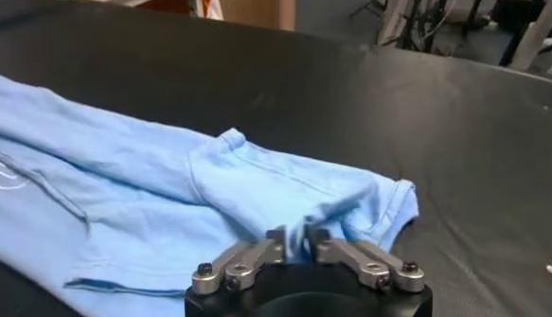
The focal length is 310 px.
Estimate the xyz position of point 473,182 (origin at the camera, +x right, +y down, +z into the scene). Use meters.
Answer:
(0.197, 0.024, 0.304)

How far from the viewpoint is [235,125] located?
371 millimetres

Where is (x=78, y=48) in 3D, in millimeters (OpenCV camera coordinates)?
(-331, -183, 523)

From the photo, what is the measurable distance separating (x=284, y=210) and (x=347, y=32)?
2891 millimetres

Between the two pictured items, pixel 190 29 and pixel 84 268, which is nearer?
pixel 84 268

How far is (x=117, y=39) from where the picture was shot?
555 millimetres

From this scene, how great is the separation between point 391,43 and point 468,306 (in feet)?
7.953

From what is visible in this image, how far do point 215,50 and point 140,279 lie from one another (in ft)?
1.291

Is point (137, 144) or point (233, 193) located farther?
point (137, 144)

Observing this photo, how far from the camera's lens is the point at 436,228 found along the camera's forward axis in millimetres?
263

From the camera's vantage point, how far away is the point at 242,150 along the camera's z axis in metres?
0.311

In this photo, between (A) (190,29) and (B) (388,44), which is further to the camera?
(B) (388,44)

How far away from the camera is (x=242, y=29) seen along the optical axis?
0.591m

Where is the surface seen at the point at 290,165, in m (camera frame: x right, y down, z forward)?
(0.014, 0.006, 0.296)

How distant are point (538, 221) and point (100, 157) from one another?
1.323 feet

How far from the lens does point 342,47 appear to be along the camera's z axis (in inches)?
21.07

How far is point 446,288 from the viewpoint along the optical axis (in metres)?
0.224

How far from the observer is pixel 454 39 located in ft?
8.903

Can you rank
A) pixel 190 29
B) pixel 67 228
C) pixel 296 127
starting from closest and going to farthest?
pixel 67 228 → pixel 296 127 → pixel 190 29

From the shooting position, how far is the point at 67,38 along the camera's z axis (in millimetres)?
556

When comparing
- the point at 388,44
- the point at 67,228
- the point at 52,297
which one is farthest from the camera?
the point at 388,44

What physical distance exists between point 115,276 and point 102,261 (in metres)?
0.018

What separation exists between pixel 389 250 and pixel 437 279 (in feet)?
0.139
